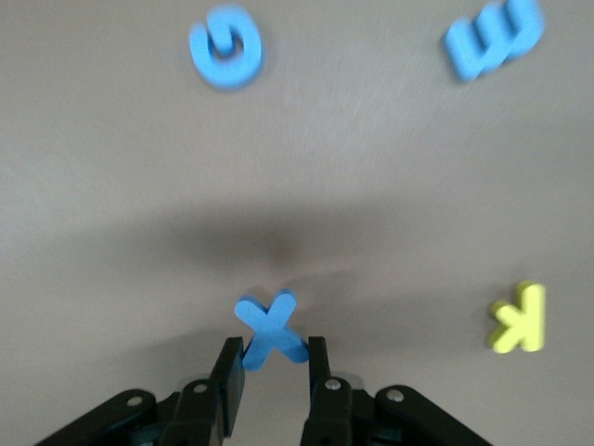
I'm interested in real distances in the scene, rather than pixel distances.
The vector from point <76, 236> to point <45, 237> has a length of 15 millimeters.
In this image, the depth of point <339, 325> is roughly 169 millimeters.
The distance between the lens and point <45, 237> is 166 millimeters.
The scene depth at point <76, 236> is 166 millimeters.
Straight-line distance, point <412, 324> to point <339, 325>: 34 millimeters.
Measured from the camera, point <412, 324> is 167 millimeters away.
